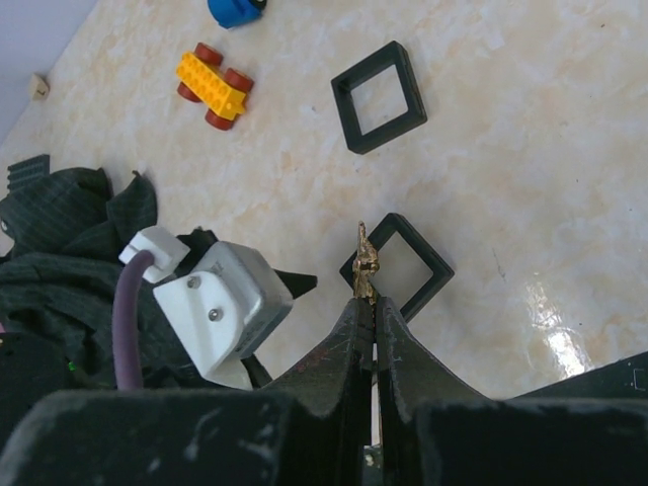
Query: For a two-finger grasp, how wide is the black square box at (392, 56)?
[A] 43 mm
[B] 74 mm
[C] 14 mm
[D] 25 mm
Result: [B]
